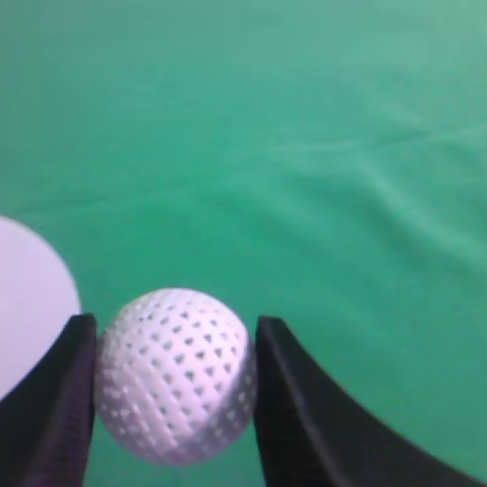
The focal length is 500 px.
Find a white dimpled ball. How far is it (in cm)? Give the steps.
Location: (177, 375)
Endpoints: (176, 288), (176, 465)
Size in pixels = 465 − 288 = 177 px
Actual size ≈ 3.6 cm
Depth = focal length × actual size / size in pixels = 500 × 3.6 / 177 = 10.2 cm
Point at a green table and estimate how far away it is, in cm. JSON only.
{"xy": [302, 182], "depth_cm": 26.3}
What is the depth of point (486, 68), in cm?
26.4
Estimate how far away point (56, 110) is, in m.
0.258
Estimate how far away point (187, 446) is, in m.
0.100
